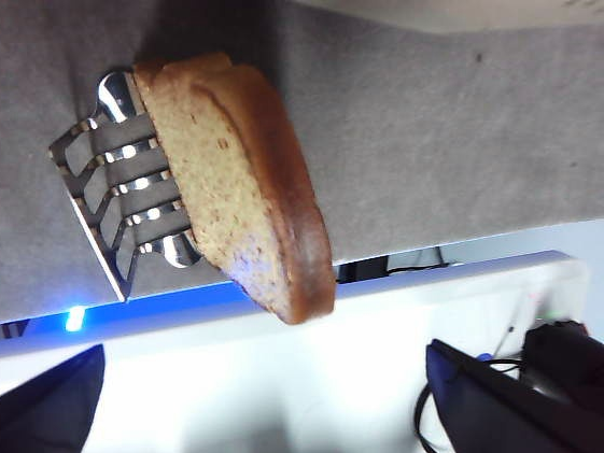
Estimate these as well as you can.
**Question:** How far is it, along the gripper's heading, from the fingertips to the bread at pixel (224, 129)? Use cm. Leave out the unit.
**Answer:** 5.2

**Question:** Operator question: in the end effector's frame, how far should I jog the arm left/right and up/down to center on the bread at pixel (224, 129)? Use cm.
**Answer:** left: 1.4, up: 5.5

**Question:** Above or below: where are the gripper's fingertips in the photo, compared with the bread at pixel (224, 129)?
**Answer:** below

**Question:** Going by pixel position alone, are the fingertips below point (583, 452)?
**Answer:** no

